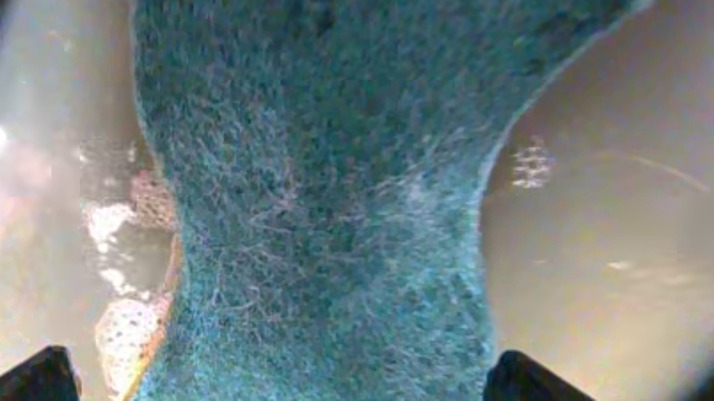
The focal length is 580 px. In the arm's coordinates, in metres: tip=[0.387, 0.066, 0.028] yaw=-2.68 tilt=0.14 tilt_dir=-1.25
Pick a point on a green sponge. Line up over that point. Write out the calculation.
Green sponge: pixel (368, 7)
Spot straight below the gripper: (276, 279)
Error right in the picture ≈ 0.016 m
Error up in the picture ≈ 0.058 m
Picture right, in the arm's axes = (cos(yaw), sin(yaw)) = (cos(-2.68), sin(-2.68)) = (-0.895, -0.445)
Picture up, in the arm's axes = (-sin(yaw), cos(yaw)) = (0.445, -0.895)
Move = error right · picture right + error up · picture up = 0.016 · (-0.895, -0.445) + 0.058 · (0.445, -0.895) = (0.011, -0.059) m
Target = tip + move = (0.387, 0.066) + (0.011, -0.059) = (0.398, 0.007) m
Distance to move = √(0.011² + (-0.059)²) = 0.060 m
Lined up to begin with (within 0.02 m)? 0.060 ≥ 0.02, so no
